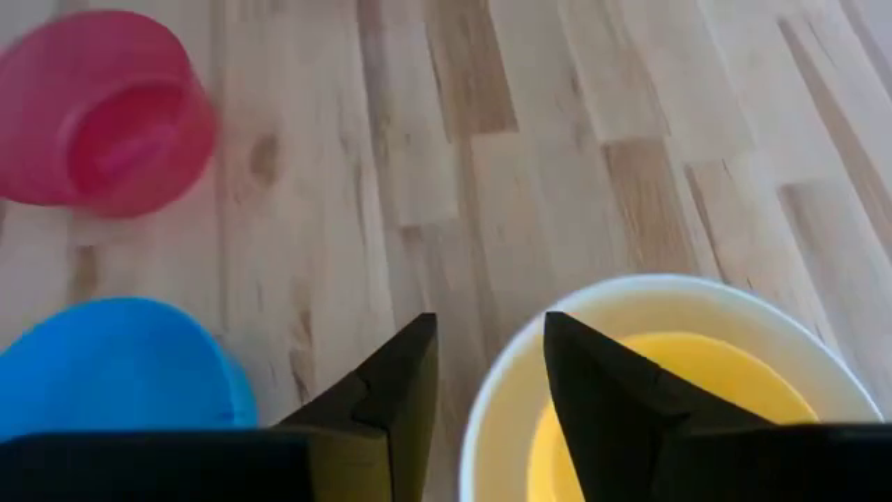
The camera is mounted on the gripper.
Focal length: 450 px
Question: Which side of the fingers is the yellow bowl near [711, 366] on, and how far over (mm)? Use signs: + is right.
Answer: 97

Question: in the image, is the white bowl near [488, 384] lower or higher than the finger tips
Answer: lower

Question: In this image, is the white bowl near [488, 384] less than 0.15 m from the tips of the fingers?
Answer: yes

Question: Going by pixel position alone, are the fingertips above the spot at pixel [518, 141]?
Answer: no

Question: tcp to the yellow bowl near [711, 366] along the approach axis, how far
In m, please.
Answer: 0.07

